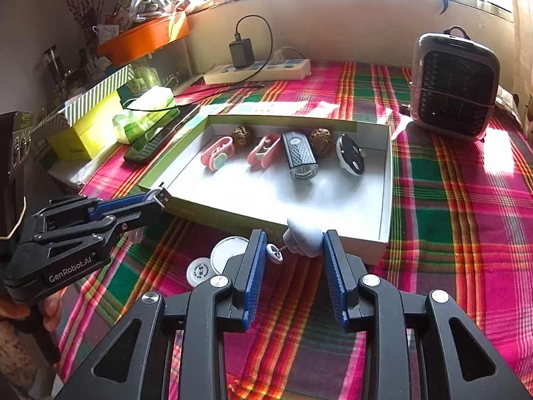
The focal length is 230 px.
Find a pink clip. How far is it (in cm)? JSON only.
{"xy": [263, 155], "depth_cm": 25.8}
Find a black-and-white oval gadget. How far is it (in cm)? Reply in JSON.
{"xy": [351, 155], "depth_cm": 22.4}
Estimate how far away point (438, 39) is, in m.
0.194
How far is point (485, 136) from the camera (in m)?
0.255
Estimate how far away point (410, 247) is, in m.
0.168
